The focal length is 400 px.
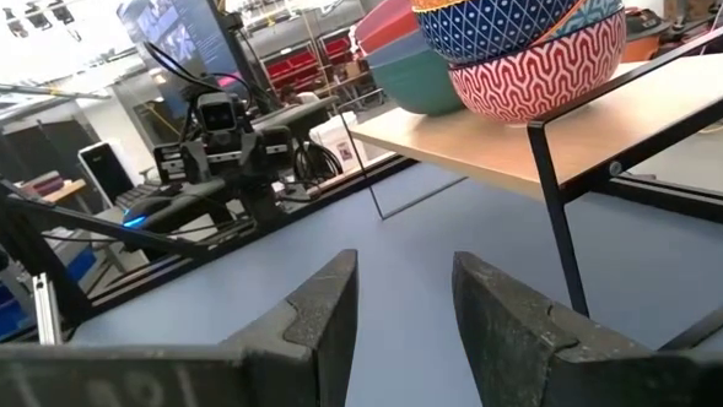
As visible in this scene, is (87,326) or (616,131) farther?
(87,326)

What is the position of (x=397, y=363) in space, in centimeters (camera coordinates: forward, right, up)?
(34.8, 3.1, -14.0)

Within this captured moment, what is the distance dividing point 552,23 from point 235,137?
1.573 feet

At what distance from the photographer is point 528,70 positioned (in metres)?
0.255

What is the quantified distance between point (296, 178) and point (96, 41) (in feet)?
13.138

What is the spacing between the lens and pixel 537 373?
0.060 meters

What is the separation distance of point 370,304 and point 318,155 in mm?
415

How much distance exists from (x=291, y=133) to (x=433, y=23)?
458mm

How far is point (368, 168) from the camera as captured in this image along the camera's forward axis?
0.809 meters

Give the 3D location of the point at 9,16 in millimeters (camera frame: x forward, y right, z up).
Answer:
(3472, -3046, 1619)

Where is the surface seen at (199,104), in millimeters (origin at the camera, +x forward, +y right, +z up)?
(583, -236, 144)

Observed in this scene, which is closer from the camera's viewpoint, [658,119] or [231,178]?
[658,119]

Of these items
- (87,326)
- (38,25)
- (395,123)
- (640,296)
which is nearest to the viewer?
(640,296)

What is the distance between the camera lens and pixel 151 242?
0.707 meters

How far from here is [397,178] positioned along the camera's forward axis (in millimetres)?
762

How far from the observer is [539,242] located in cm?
43.4

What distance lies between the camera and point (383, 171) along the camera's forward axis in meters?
0.798

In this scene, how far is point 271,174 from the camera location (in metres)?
0.651

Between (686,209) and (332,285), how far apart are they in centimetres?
45.6

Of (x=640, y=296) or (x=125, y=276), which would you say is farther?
(x=125, y=276)

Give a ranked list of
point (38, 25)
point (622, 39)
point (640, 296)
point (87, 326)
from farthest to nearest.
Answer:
1. point (38, 25)
2. point (87, 326)
3. point (640, 296)
4. point (622, 39)

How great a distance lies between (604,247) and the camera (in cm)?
39.0

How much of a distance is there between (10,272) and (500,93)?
81.0 cm
